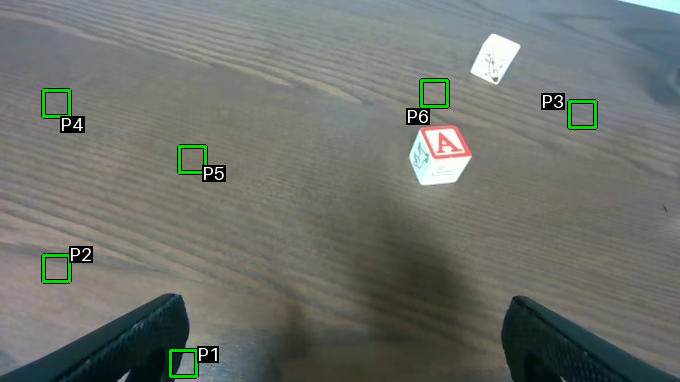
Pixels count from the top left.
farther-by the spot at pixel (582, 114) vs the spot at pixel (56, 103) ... 6.8 cm
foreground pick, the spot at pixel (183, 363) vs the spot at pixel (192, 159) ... the spot at pixel (183, 363)
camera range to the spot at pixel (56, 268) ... 19.0 cm
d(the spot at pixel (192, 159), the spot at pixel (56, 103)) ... 11.9 cm
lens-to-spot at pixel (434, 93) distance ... 31.4 cm
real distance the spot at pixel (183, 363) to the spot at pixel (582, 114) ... 37.9 cm
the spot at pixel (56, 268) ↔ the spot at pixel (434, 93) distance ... 30.3 cm
